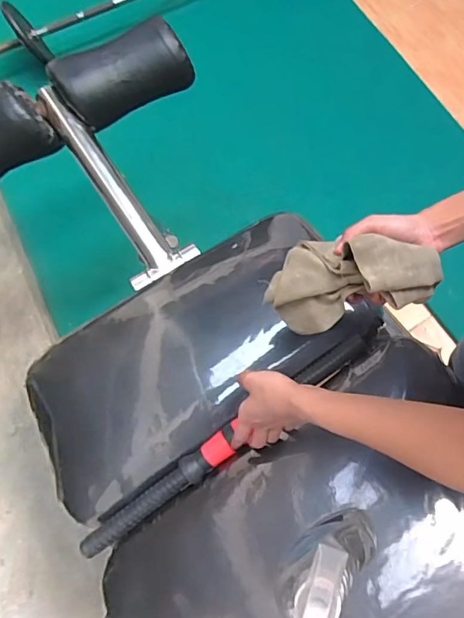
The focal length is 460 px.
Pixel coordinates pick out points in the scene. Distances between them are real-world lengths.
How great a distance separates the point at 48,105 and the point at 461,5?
160.3 centimetres

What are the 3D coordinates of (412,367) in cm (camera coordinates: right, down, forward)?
(25.1, 7.6, 58.3)

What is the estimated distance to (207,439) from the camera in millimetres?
607

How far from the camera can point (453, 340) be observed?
112.4 centimetres

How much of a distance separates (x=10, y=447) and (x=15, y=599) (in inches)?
12.57

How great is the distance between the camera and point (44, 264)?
57.28 inches

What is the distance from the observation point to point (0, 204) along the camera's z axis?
1470 mm

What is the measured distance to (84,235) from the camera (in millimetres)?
1447

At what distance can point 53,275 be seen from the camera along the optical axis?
145.0cm

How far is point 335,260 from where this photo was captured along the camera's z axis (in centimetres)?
43.7

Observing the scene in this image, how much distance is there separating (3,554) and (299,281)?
108.9cm

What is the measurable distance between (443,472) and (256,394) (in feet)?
0.673

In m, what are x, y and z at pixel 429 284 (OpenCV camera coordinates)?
(0.193, -0.026, 0.403)

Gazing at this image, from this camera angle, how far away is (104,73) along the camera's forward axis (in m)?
0.850

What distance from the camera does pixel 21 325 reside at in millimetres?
1392

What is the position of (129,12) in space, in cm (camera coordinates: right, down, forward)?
(-29.1, -98.2, 158.3)
